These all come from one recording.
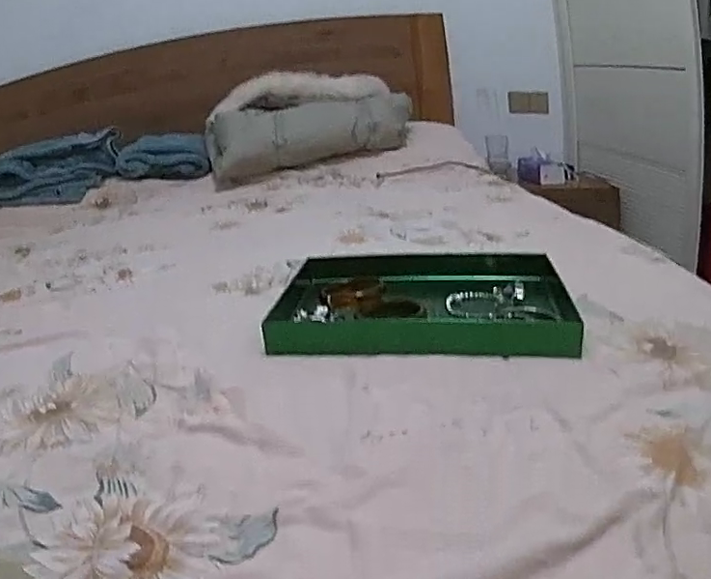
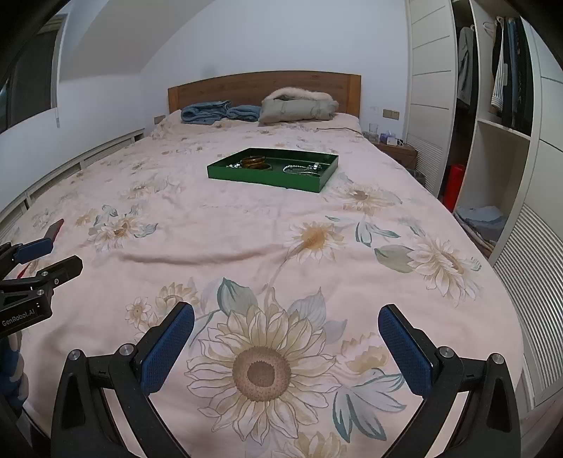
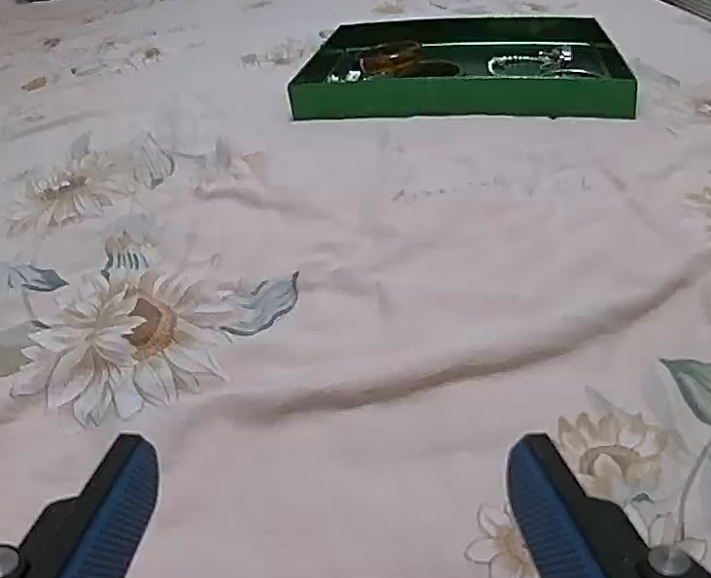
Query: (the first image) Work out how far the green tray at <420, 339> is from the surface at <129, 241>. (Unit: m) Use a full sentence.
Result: The segment joining the green tray at <420, 339> and the surface at <129, 241> has a length of 0.779 meters.
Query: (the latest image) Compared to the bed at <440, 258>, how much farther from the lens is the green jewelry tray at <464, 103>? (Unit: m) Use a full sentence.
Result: Relative to the camera, the green jewelry tray at <464, 103> is deeper than the bed at <440, 258> by 0.148 meters.
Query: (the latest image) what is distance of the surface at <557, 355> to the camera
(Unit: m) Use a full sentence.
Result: The camera sees the surface at <557, 355> at a depth of 0.262 meters.
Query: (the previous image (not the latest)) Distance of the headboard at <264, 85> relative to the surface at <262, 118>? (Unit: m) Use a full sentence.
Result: A string stretched from the surface at <262, 118> to the headboard at <264, 85> would measure 0.590 meters.
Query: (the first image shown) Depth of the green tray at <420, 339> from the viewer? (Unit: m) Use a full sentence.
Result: The distance between the camera and the green tray at <420, 339> comes out to 0.537 meters.
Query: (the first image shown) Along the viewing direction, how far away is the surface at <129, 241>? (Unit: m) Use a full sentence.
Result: Relative to the camera, the surface at <129, 241> sits at a depth of 1.117 meters.
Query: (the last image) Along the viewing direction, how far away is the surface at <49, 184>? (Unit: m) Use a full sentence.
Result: The camera depth at the surface at <49, 184> is 0.476 meters.
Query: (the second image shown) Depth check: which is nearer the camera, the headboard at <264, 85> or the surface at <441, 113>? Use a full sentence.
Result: Between the headboard at <264, 85> and the surface at <441, 113>, the one more in the foreground is the surface at <441, 113>.
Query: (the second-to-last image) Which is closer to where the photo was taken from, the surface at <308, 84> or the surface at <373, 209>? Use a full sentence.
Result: The nearer to the camera, of the surface at <308, 84> and the surface at <373, 209>, is the surface at <373, 209>.
